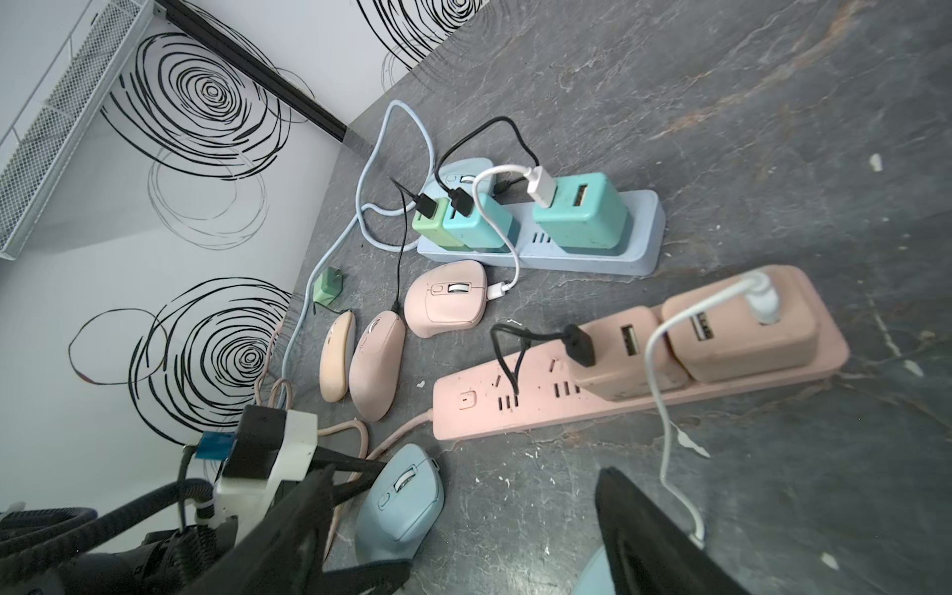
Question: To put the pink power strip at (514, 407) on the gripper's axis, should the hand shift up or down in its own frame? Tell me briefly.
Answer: It's down.

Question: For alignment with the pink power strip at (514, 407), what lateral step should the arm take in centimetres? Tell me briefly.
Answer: Around 3.0 centimeters right.

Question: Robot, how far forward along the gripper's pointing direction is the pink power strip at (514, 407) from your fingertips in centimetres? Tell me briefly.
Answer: Roughly 9.9 centimeters ahead of the tips.

